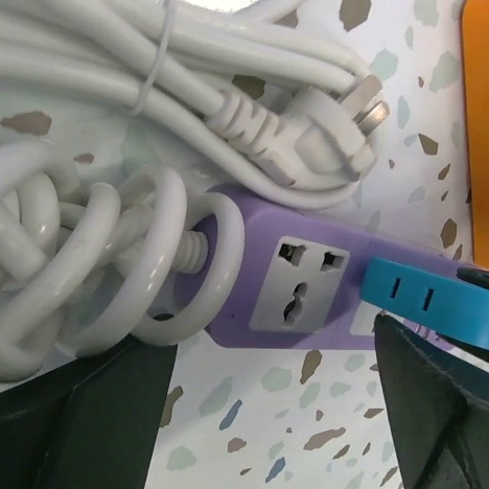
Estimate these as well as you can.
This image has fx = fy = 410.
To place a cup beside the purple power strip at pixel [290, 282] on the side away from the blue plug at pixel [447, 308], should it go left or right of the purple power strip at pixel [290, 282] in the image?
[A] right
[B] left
B
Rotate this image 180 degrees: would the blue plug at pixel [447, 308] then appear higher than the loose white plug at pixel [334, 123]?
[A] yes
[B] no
A
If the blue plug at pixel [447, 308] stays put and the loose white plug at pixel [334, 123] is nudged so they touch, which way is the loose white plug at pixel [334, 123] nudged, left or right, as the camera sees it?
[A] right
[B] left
A
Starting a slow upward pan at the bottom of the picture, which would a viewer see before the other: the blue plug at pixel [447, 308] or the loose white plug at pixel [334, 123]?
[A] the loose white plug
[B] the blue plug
B
